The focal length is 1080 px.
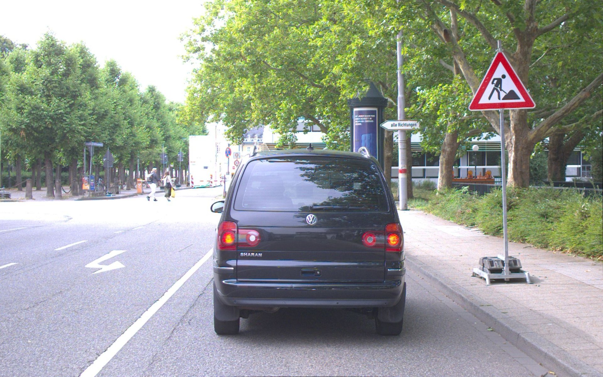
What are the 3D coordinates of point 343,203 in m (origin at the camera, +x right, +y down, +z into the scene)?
(0.36, 0.16, 8.99)

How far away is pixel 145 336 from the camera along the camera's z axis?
986 centimetres

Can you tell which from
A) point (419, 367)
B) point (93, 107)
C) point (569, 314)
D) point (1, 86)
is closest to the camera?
point (419, 367)

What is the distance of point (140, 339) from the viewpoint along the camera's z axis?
31.8 feet

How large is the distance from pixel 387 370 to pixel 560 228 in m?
11.6

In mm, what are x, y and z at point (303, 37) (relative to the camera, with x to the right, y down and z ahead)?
(196, -6505, 47974)

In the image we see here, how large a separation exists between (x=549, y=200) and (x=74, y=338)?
1461 centimetres

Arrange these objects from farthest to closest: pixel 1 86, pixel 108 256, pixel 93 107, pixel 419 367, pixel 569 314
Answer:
1. pixel 1 86
2. pixel 93 107
3. pixel 108 256
4. pixel 569 314
5. pixel 419 367

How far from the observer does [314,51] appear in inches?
1780

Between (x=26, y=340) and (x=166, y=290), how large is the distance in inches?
168

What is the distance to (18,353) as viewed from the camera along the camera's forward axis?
8959mm

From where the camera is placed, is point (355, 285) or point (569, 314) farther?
point (569, 314)

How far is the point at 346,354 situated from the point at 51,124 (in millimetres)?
55077

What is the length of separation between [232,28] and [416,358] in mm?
38796

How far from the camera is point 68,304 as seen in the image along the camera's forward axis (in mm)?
12147

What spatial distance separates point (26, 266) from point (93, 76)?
55.6 metres

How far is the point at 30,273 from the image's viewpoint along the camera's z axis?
15.7 metres

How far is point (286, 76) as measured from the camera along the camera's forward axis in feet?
155

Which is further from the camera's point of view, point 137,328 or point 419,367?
point 137,328

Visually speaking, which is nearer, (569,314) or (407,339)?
(407,339)

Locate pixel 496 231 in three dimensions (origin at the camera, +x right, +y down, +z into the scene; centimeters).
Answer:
(433, 103, 2360)

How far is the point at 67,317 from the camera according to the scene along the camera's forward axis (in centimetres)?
1111

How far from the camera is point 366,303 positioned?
8827 millimetres
